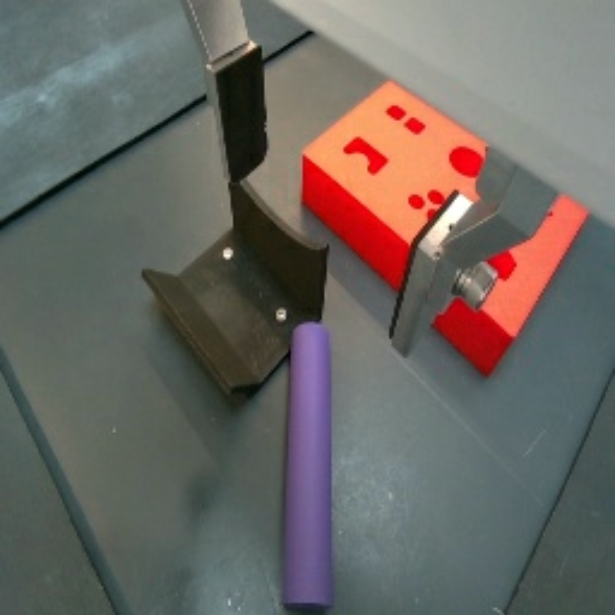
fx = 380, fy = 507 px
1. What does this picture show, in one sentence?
A robot gripper's view of a grey surface with a purple rod, a black holder and a red-orange block with shaped cut-outs.
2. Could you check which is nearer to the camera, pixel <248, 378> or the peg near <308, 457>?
peg near <308, 457>
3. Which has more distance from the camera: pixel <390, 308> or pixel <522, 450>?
pixel <390, 308>
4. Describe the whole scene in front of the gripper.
A purple cylindrical rod lies on a dark grey surface, with one end next to a black angled holder that has two screws in it. Behind them is a red-orange block with several cut-out shapes in its top. Metal gripper fingers reach in from the top and the right.
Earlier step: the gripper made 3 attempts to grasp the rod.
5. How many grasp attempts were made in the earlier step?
3 attempts
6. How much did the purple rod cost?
I can't tell its price from the photo.
